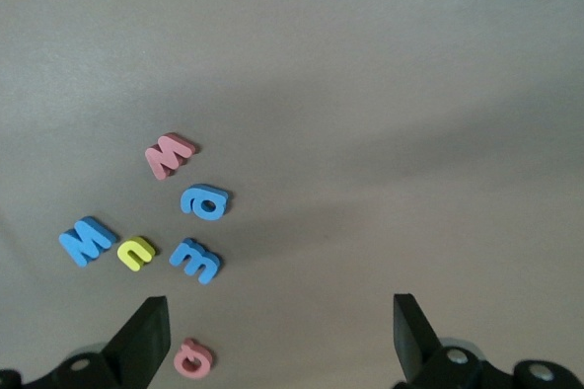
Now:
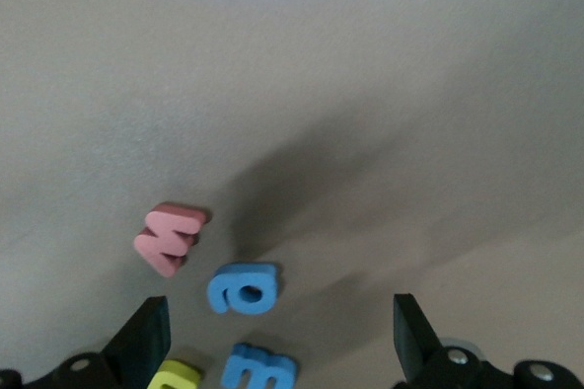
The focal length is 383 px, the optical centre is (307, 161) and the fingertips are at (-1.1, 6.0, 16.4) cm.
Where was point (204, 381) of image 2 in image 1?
[159, 256]
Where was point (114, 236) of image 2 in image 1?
[132, 143]
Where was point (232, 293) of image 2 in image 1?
[196, 202]
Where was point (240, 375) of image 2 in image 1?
[183, 258]
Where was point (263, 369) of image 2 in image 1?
[199, 258]
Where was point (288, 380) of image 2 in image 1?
[213, 269]
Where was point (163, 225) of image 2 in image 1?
[168, 146]
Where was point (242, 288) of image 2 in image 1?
[204, 201]
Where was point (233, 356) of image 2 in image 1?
[183, 244]
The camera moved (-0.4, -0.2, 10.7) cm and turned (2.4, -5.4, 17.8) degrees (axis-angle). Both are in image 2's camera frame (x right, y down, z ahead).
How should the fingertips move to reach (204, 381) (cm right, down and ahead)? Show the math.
Match in image 1: (159, 256)
Lens distortion: small
With the camera's turn undone = (159, 256) rotated by (-2.4, 5.4, -17.8) degrees = (234, 305)
Disparity in y = 305 - 381 = -76 px
Pixels from centre = 305 - 161 = 144 px
Depth = (focal length * move down - pixels from centre * move ahead) / disparity = (383 * (-0.2) - 144 * 10.7) / (-76) = (-76.6 - 1540.8) / (-76) = -1617.4 / (-76) = 21.3 cm
Right of the camera ≈ -5.8 cm
Down from the camera ≈ 12.4 cm
Offset = (right, down, depth) - fingertips = (-5.8, 12.4, 21.3) - (-1.1, 6.0, 16.4) = (-4.7, 6.4, 4.9) cm
Would closing now pinch that exact spot? no
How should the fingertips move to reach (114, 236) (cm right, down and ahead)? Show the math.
Match in image 1: (132, 143)
Lens distortion: small
With the camera's turn undone = (132, 143) rotated by (-2.4, 5.4, -17.8) degrees = (178, 206)
Disparity in x = 178 - 114 = 64 px
Pixels from centre = 178 - 307 = -129 px
Depth = (focal length * move right - pixels from centre * move ahead) / disparity = (383 * (-0.4) - (-129) * 10.7) / 64 = (-153.2 - (-1380.3)) / 64 = 1227.1 / 64 = 19.2 cm
Right of the camera = (x - centre x) * depth / focal length = (114 - 307) * 19.2 / 383 = -9.7 cm
Down from the camera = (y - centre y) * depth / focal length = (236 - 161) * 19.2 / 383 = 3.8 cm
Offset = (right, down, depth) - fingertips = (-9.7, 3.8, 19.2) - (-1.1, 6.0, 16.4) = (-8.6, -2.2, 2.8) cm
Would closing now pinch that exact spot? no
